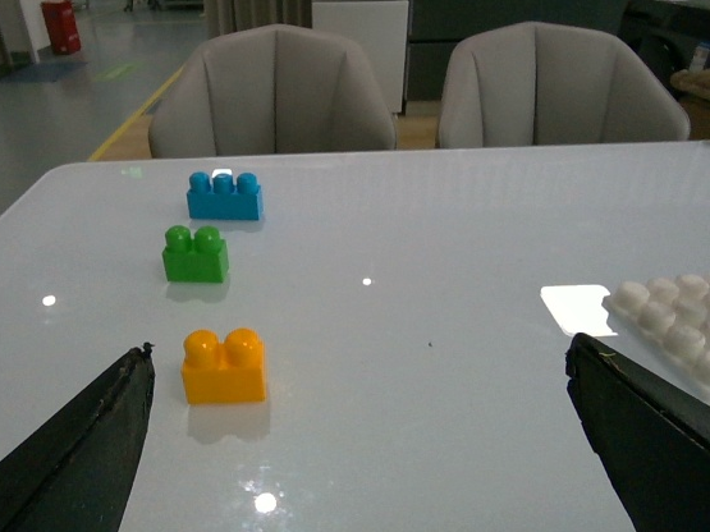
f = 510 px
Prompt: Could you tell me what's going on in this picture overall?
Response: Blue, green and orange toy building blocks sit on the left side of a shiny white table, with a pale, bumpy object at the right edge. Dark gripper fingers reach in from the lower corners. Padded grey-beige chairs stand behind the table, with an indoor floor marked by a yellow line beyond.

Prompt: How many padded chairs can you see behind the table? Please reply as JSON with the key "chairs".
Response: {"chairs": 2}

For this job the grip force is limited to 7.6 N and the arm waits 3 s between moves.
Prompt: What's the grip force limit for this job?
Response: The grip force limit is 7.6 N.

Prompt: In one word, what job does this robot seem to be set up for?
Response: Grasping

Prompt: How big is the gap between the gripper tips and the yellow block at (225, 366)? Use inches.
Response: about 12.3 in

